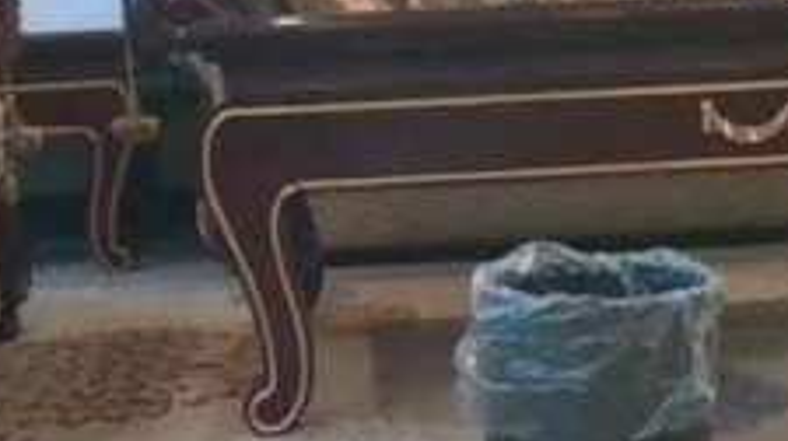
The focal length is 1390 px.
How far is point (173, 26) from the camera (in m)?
2.666
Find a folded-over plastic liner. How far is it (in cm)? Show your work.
Pixel: (590, 348)
Endpoints: (464, 340), (716, 351)
Span in pixels = sqrt((716 - 464)^2 + (351 - 340)^2) = 252 px
Physical span ≈ 21.8 cm
Depth = focal length * physical span / span in pixels = 1390 * 21.8 / 252 = 120.2 cm
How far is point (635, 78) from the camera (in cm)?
166.7
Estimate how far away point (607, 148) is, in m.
1.692
